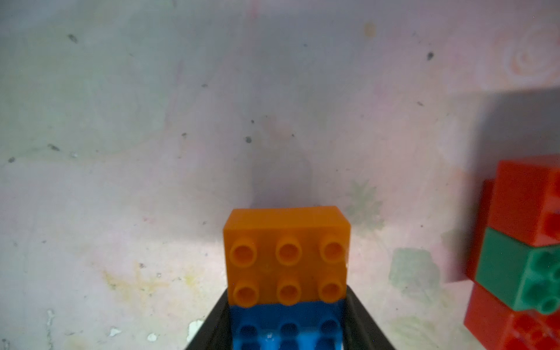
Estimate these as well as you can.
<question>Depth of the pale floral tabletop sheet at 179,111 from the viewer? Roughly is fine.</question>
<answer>94 millimeters, roughly.</answer>
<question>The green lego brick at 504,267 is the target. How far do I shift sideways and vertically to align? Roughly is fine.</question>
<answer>105 millimeters to the right and 12 millimeters up.</answer>
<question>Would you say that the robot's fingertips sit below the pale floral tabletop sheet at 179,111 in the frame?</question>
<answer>Yes.</answer>
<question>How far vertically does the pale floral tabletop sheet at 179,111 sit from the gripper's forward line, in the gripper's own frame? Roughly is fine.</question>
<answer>74 millimeters up relative to the gripper axis.</answer>
